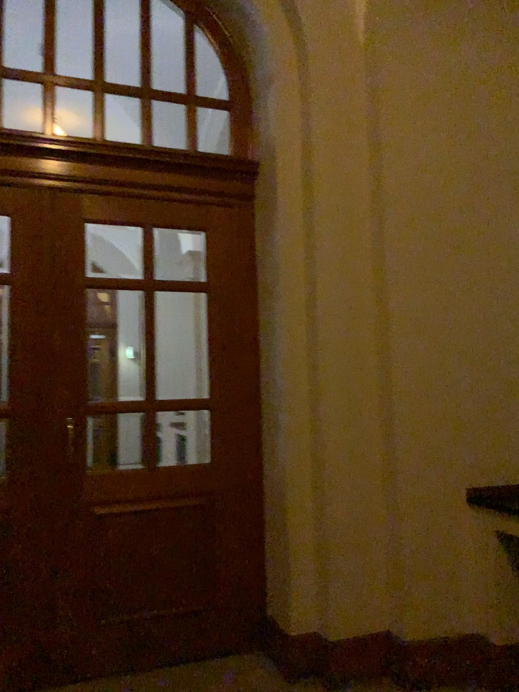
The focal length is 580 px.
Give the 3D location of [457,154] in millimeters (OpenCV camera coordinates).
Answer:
(1110, -1032, 3219)

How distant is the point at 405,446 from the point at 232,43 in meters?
2.51

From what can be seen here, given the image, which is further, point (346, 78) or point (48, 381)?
point (346, 78)

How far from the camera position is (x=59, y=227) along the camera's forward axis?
315 centimetres

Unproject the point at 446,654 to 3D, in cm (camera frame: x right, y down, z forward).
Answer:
(93, 156, 285)

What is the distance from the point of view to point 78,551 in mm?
3039

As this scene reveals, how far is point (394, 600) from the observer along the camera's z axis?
2943mm

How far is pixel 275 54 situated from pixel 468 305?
1.76 meters

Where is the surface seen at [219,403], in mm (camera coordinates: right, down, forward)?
(-231, 377, 3371)

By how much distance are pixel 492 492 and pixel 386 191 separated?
166 centimetres

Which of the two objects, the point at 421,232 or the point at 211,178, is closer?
the point at 421,232

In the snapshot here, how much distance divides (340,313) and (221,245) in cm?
86

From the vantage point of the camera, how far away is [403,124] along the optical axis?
3.17 m

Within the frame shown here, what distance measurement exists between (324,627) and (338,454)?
0.89 metres

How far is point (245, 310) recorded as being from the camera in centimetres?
343

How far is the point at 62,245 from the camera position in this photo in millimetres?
3145

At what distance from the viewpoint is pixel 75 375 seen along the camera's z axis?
10.2ft

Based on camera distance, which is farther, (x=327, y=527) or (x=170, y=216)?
(x=170, y=216)

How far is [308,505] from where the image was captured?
3.04 metres

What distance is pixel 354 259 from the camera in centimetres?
313

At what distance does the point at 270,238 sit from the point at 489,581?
2137mm
